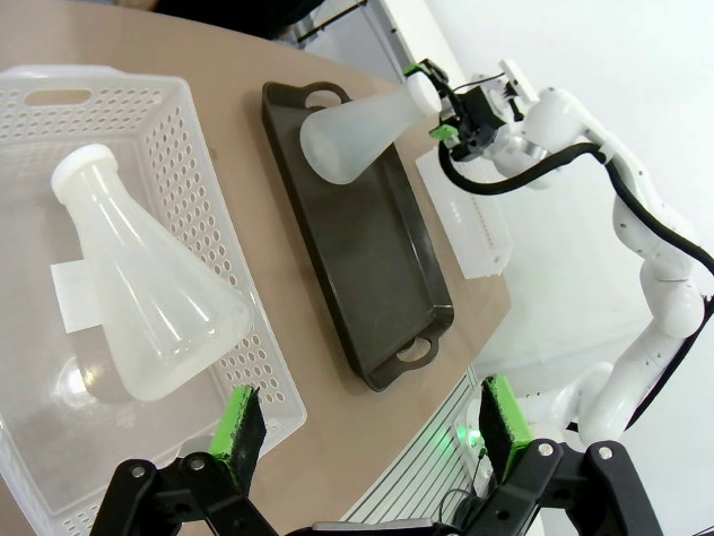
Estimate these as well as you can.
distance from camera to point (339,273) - 0.491 m
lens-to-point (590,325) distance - 1.531 m
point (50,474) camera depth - 0.191 m
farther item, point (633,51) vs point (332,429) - point (633,51)
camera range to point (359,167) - 0.511 m
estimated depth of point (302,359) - 0.411 m
